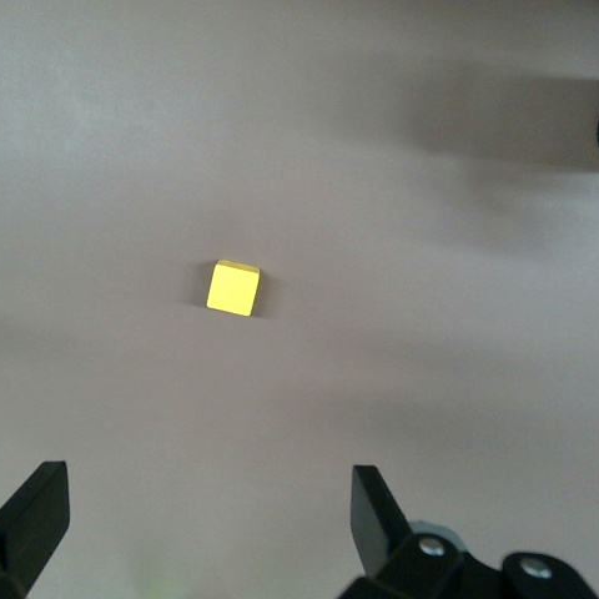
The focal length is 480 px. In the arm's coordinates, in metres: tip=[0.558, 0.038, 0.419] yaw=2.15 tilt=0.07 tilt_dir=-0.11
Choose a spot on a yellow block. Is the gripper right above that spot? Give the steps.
Yellow block: pixel (233, 286)
Spot straight below the gripper: (248, 298)
Offset right in the image ≈ -0.015 m
Offset up in the image ≈ 0.013 m
Image right, in the arm's axes = (cos(yaw), sin(yaw)) = (cos(2.15), sin(2.15)) = (-0.547, 0.837)
Image up, in the arm's axes = (-sin(yaw), cos(yaw)) = (-0.837, -0.547)
Move = offset right · image right + offset up · image up = -0.015 · (-0.547, 0.837) + 0.013 · (-0.837, -0.547) = (-0.003, -0.020) m
New position = tip + move = (0.558, 0.038) + (-0.003, -0.020) = (0.555, 0.018) m
Distance to move = √((-0.003)² + (-0.020)²) = 0.02022 m
Lined up (within 0.02 m)? 0.02022 ≥ 0.02, so no
